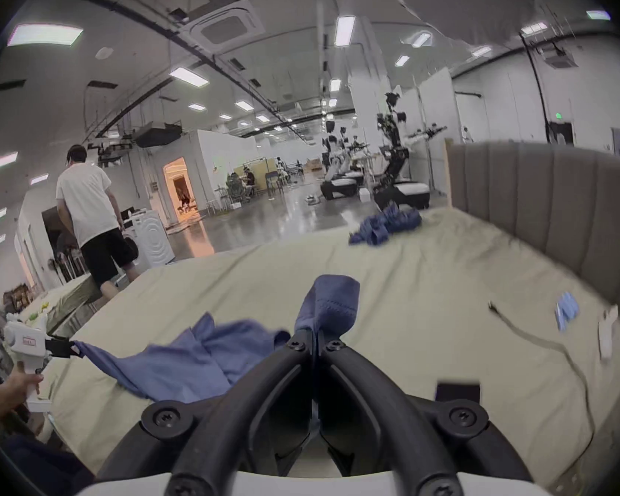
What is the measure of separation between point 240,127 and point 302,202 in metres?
5.089

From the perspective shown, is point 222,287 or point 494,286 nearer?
point 494,286

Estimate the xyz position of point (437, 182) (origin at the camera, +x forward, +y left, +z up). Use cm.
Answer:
(281.3, -201.1, 103.4)

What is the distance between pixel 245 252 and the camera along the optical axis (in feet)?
3.301

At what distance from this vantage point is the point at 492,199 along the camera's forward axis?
613 millimetres

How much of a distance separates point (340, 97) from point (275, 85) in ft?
8.588

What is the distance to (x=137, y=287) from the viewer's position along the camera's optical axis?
0.914 m

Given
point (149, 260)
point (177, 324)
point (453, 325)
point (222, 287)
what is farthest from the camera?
point (149, 260)

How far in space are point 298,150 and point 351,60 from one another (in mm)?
3752

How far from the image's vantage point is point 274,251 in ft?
3.086

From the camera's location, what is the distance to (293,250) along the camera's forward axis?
90.0 cm

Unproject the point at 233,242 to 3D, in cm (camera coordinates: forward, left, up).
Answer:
(303.8, 115.7, 8.8)

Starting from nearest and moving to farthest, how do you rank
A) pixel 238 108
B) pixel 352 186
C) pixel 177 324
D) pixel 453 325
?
pixel 453 325
pixel 177 324
pixel 352 186
pixel 238 108

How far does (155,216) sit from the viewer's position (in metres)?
2.584

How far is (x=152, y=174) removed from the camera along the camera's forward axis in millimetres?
6251

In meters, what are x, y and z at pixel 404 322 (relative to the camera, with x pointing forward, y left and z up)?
(0.390, -0.194, -0.153)

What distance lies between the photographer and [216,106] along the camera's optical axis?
6.450 meters

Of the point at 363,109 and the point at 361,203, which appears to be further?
the point at 363,109

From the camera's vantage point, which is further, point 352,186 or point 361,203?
point 352,186

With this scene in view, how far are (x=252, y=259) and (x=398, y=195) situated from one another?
1.999 meters

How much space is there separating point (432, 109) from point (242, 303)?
10.852 ft

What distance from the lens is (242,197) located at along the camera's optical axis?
6574 millimetres

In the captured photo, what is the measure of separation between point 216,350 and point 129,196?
28.280 ft
